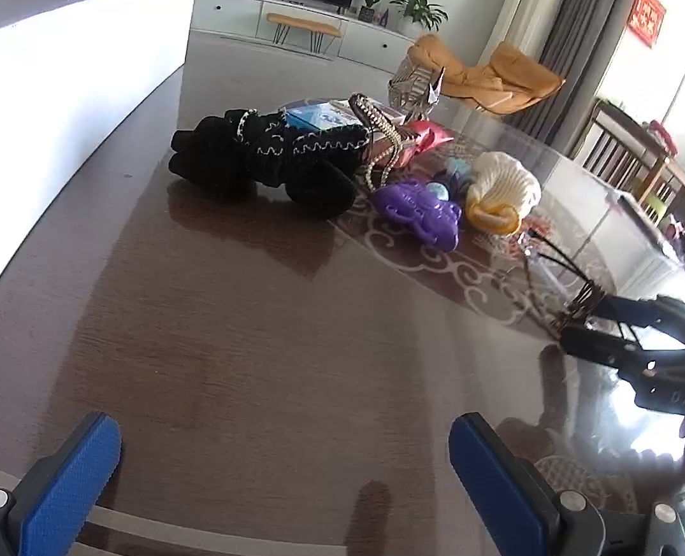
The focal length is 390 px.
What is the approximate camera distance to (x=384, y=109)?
1.137ft

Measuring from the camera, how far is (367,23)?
239.2cm

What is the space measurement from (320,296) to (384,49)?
113.10 inches

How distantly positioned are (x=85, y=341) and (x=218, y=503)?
0.253 ft

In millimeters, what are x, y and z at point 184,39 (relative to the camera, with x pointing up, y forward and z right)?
(260, 337, -156)

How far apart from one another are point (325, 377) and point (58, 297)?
11.4 centimetres

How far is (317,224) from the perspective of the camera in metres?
0.22

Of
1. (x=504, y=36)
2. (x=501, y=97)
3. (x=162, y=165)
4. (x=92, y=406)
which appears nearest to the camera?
(x=92, y=406)

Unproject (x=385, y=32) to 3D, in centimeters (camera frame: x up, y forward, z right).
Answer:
(175.4, 240.2, 37.4)

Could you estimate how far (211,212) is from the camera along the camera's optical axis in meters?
0.20

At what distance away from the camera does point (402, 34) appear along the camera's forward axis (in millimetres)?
2531

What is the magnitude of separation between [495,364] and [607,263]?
28.6cm

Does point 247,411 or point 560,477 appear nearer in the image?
point 247,411

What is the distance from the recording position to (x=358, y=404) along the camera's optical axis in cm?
14.5

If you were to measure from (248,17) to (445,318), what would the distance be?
287.1 centimetres

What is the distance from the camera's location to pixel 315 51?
247.7 cm

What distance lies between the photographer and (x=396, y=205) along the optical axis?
0.23 metres

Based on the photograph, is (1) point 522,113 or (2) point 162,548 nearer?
(2) point 162,548

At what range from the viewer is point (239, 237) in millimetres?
188

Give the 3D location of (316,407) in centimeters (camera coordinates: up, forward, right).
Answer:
(-4.7, 13.8, -0.9)

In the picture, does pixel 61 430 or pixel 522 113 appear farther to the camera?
pixel 522 113

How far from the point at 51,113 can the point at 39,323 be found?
100 mm

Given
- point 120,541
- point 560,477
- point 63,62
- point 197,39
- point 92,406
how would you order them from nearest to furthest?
point 120,541 → point 92,406 → point 63,62 → point 560,477 → point 197,39
